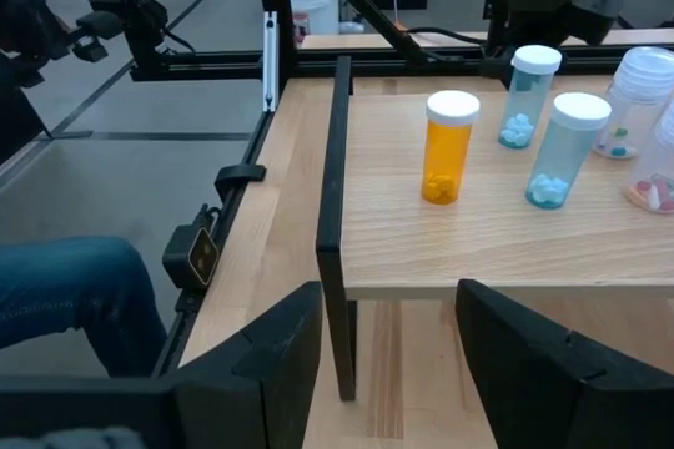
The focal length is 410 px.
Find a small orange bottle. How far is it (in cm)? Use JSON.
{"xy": [452, 105], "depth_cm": 20.4}
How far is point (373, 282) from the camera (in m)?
0.20
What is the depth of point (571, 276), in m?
0.20
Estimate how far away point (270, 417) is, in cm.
6.1
